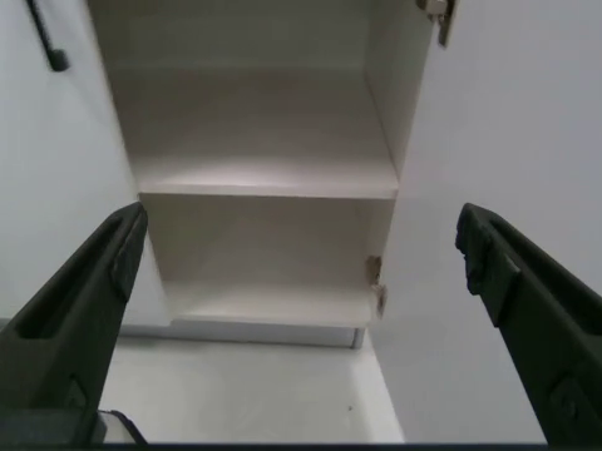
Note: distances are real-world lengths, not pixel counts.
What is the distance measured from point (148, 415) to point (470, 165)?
666 mm

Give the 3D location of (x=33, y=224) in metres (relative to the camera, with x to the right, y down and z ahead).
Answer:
(-0.401, -0.001, 0.586)

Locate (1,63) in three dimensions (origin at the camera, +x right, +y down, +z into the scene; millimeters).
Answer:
(-334, -182, 435)

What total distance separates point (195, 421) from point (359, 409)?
0.945 feet

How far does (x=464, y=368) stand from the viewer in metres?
0.401

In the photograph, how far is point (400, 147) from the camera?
1.832ft

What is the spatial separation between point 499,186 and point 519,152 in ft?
0.111

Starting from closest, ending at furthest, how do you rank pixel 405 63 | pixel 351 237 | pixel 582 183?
pixel 582 183
pixel 405 63
pixel 351 237

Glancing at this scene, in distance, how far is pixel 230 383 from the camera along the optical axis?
2.481 ft

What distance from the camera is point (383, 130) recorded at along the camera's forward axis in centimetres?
67.3

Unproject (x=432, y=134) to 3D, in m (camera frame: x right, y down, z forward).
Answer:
(0.140, -0.098, 0.451)

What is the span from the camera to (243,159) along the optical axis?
1.980 ft

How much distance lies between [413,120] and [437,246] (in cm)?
15.7

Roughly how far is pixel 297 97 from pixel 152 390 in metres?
0.613

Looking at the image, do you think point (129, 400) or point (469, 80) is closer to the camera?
point (469, 80)

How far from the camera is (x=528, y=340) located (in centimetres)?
9.3

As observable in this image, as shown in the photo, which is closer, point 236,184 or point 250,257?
point 236,184

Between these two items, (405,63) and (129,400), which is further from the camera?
(129,400)

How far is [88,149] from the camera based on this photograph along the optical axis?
1.642 ft

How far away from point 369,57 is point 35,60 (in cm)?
58.3

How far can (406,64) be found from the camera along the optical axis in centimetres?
53.1

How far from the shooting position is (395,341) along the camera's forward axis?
1.944 ft

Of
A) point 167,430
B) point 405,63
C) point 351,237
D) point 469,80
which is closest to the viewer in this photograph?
point 469,80
